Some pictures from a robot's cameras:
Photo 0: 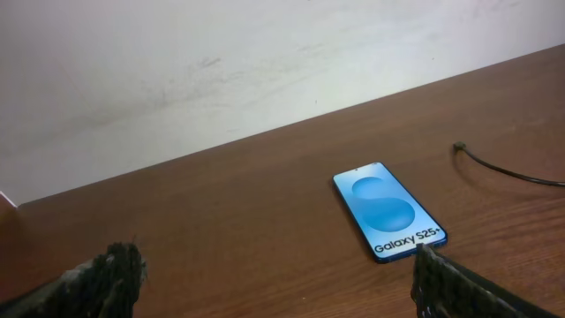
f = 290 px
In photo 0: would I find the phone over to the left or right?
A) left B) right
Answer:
B
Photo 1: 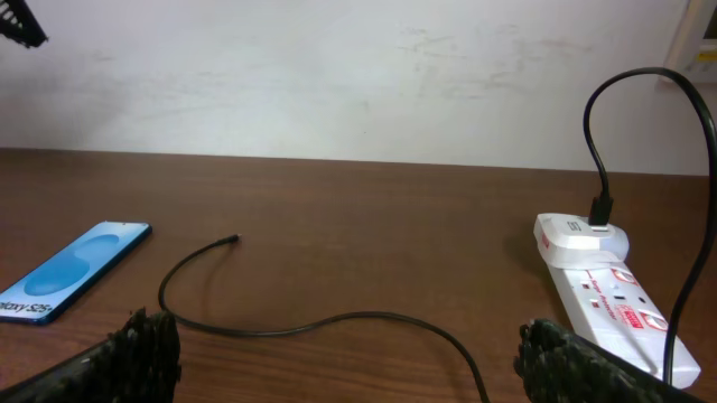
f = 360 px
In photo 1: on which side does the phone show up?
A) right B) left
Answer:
B
